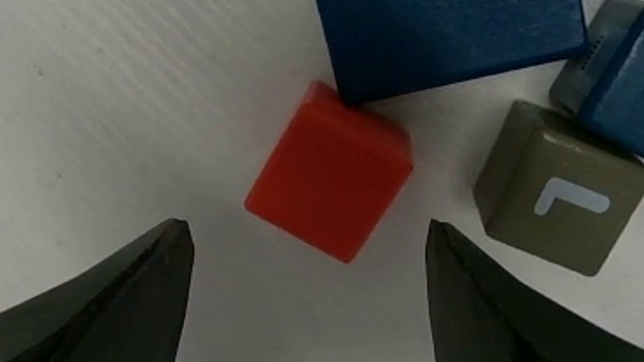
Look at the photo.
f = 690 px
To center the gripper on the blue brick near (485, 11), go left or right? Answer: Right, I think.
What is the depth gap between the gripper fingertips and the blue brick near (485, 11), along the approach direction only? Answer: 45 mm from the fingertips.
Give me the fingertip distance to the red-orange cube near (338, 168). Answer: Roughly 18 mm.
